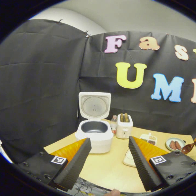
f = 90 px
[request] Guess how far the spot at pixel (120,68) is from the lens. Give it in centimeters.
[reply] 99.5 cm
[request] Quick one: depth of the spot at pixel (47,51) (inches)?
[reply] 30.1 in
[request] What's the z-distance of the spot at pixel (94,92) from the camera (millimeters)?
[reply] 705 mm
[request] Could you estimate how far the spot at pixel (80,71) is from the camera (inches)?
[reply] 51.0 in
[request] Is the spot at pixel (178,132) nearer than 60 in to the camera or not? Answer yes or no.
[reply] yes
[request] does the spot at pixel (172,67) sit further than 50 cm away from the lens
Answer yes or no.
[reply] yes
